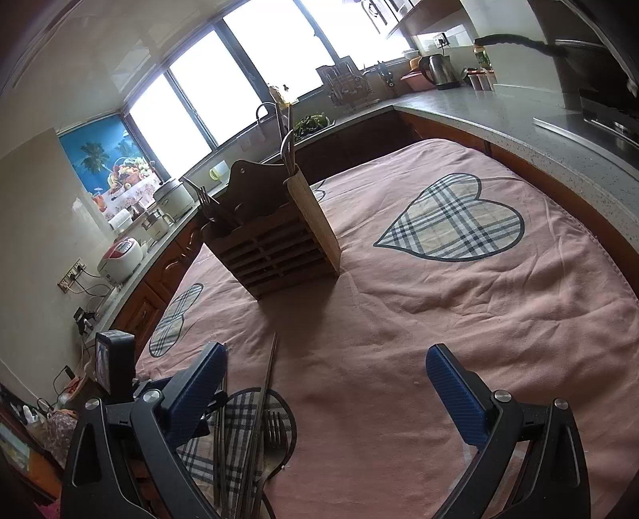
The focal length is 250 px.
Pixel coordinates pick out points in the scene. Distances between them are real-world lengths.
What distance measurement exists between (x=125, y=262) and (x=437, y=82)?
2046mm

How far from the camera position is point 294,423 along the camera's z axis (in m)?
0.193

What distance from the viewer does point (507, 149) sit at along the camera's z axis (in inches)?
11.79

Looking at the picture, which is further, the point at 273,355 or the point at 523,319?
the point at 273,355

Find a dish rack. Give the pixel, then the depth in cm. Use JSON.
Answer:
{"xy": [352, 88], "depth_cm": 129.3}

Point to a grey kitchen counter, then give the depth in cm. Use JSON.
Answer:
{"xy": [499, 116], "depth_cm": 35.7}

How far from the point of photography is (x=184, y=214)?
165.2cm

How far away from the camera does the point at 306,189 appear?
0.296m

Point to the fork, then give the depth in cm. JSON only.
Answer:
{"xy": [276, 431], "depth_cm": 19.4}

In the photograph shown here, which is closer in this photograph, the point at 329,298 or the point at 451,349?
the point at 451,349

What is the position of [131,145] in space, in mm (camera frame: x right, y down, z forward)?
(-1967, -1311, 1652)

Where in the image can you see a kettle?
[439, 69]

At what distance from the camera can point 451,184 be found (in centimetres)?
32.9

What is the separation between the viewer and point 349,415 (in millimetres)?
178

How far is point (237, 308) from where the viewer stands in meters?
0.377

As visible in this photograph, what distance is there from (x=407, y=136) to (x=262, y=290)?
119.3cm

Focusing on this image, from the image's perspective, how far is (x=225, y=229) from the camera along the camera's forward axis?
0.331 meters

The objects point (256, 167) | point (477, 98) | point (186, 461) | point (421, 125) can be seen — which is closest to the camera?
point (186, 461)

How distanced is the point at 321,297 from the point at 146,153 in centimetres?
272.9

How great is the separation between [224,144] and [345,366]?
7.553 feet

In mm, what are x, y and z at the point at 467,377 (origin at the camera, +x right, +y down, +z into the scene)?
(56, 41, 78)
